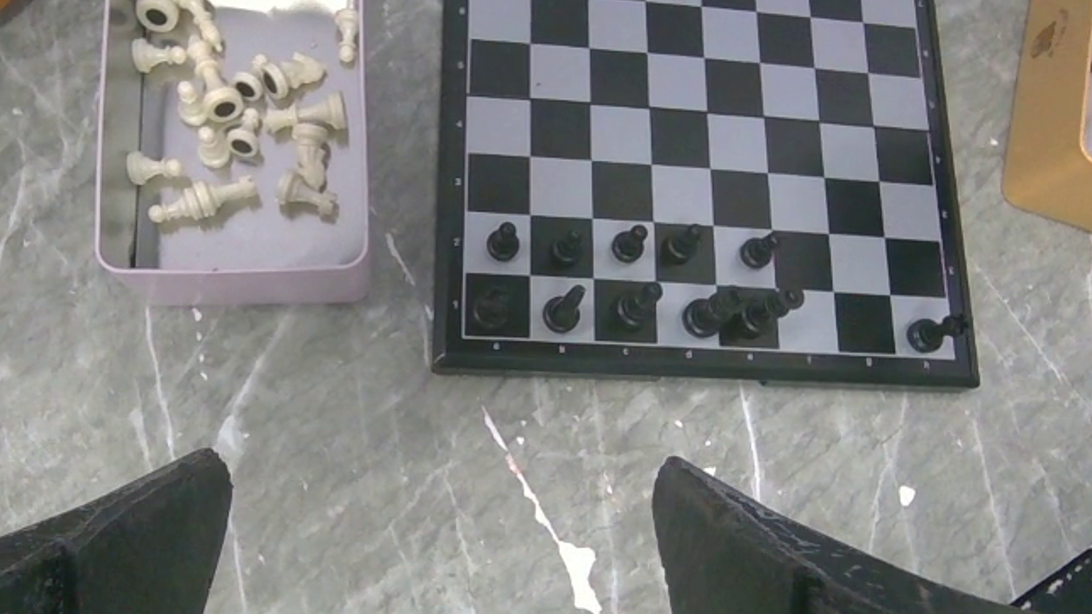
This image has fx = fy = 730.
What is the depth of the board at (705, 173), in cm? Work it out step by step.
True size ≈ 27.9 cm
Edges: (440, 168), (954, 178)
Size in pixels = √((954 - 440)² + (178 - 168)²) = 514 px
Distance from the camera = focal length × true size / size in pixels = 730 × 27.9 / 514 = 39.6 cm
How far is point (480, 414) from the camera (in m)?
0.359
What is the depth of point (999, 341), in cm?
39.5
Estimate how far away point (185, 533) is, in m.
0.127
